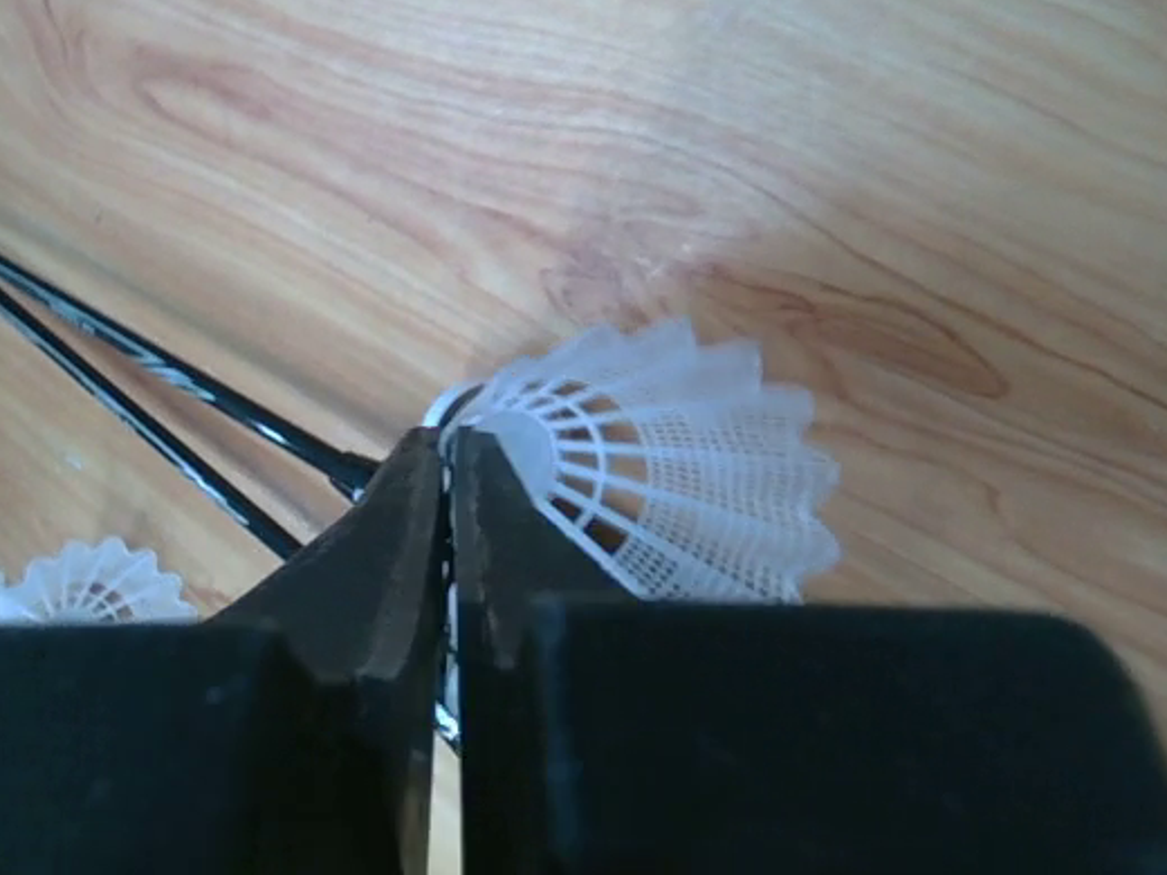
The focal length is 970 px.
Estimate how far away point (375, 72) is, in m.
0.200
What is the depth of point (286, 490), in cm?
26.3
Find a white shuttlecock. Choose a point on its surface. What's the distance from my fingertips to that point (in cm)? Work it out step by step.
Where the fingertips would meet: pixel (409, 448), depth ≈ 14.9 cm
White shuttlecock: pixel (638, 425), depth ≈ 18.4 cm
Forward = object depth − fingertip depth = 18.4 − 14.9 = 3.5 cm
Right of the fingertips ≈ 4.2 cm
Down from the fingertips ≈ 0.0 cm
Distance = √(forward² + right² + down²) = √(3.5² + 4.2² + 0.0²) = 5.5 cm
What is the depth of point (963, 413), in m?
0.151
